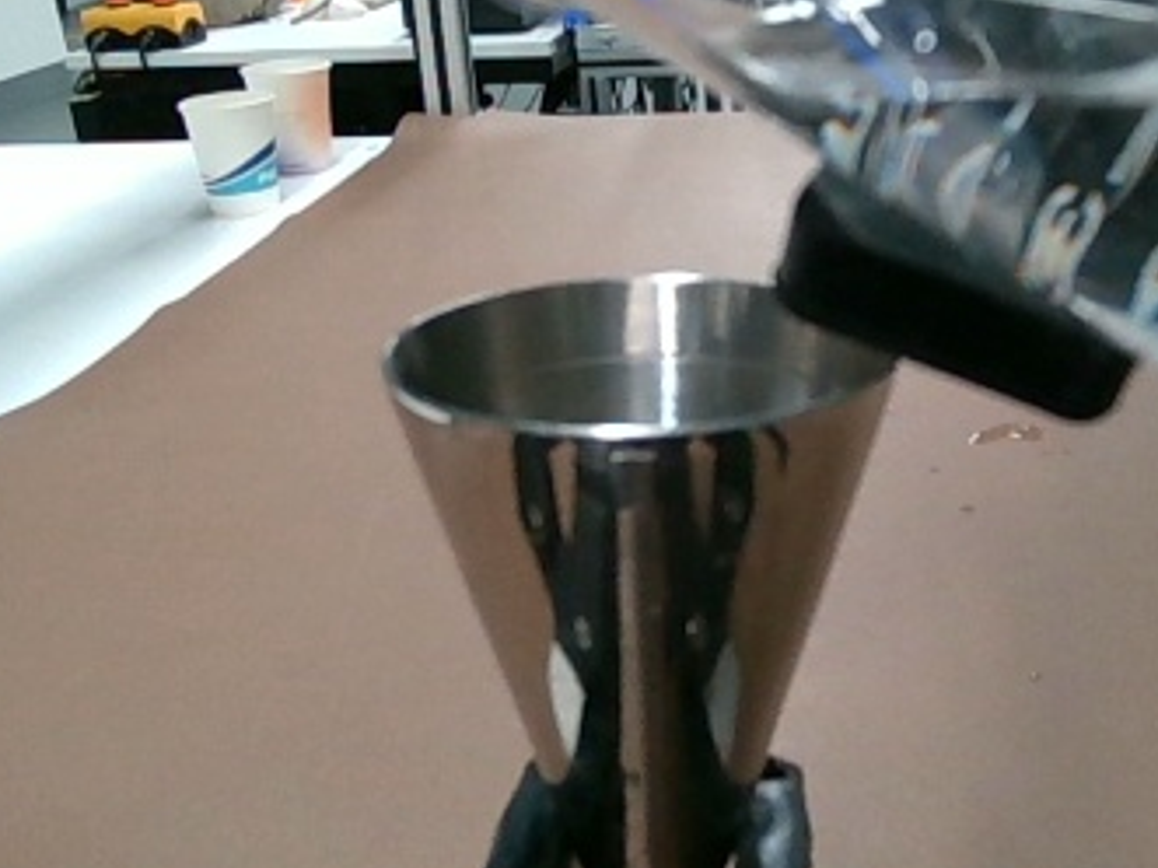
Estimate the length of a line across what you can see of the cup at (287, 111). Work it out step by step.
Actual size ≈ 9.1 cm
Endpoints: (284, 59), (292, 171)
Size in the image = √((292 − 284)² + (171 − 59)²) = 112 px
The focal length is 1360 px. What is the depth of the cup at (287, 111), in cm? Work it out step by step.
Depth = focal length × actual size / size in the image = 1360 × 9.1 / 112 = 110.5 cm
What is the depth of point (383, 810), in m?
0.377
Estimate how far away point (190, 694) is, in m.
0.432
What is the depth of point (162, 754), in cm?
40.4
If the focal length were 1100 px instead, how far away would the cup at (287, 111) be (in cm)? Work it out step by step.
Depth = focal length × actual size / size in the image = 1100 × 9.1 / 112 = 89.4 cm
